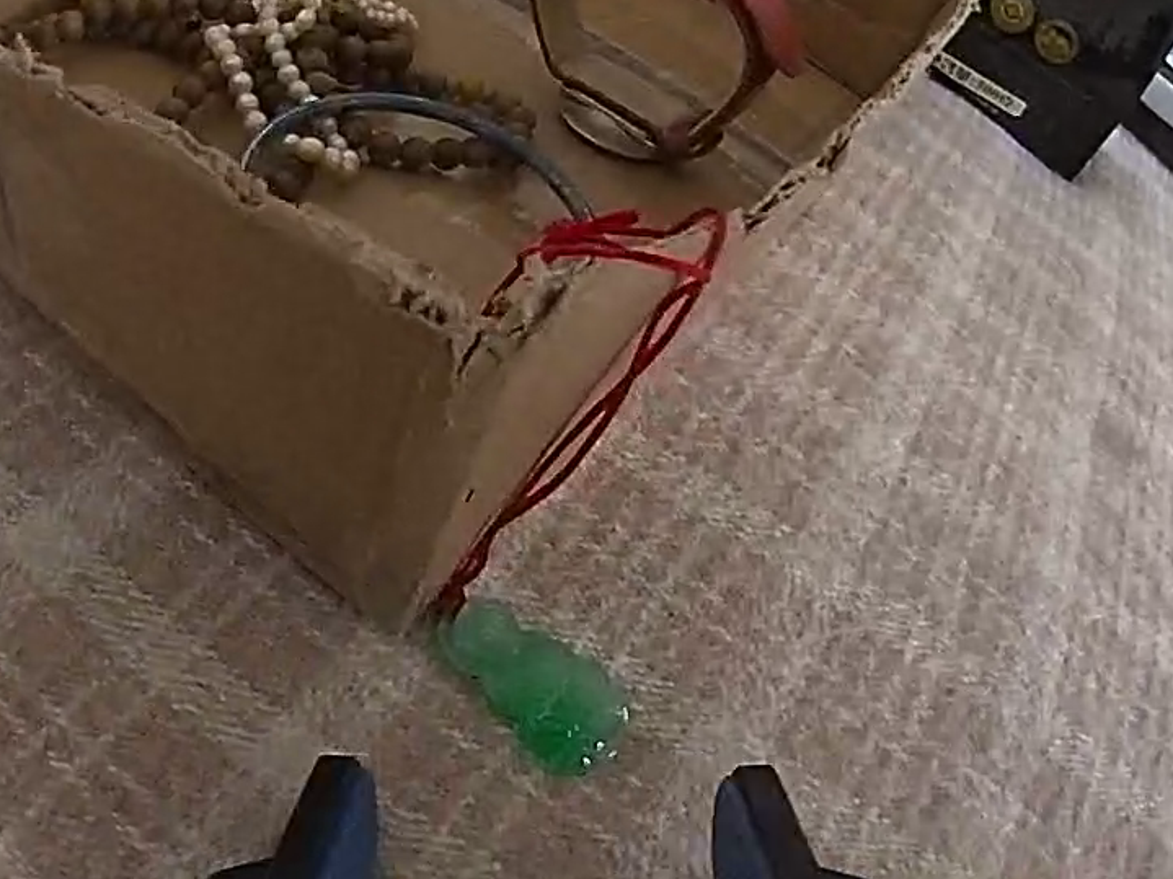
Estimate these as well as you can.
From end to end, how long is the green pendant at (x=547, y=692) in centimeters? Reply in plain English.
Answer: My estimate is 3 centimeters.
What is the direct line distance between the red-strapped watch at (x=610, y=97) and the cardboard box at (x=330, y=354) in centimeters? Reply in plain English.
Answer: About 16 centimeters apart.
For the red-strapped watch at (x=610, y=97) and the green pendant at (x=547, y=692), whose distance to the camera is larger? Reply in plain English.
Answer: The red-strapped watch is the more distant one.
